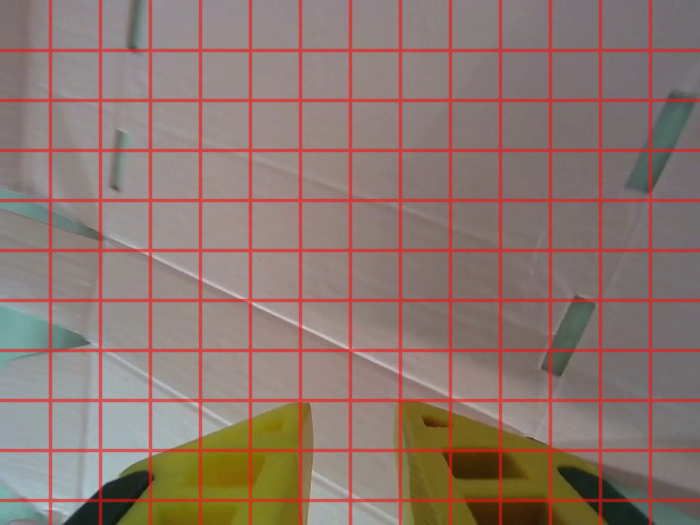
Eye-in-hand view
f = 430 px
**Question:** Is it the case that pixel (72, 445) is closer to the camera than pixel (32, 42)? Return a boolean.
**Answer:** false

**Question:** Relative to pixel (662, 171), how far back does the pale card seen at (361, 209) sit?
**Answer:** The pale card seen at (361, 209) is farther by 0.027 m.

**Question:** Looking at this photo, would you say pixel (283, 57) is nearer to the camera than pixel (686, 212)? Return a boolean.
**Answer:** false

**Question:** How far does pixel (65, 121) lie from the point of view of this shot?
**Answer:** About 0.154 m.

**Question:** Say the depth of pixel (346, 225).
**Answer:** Maybe 0.119 m.

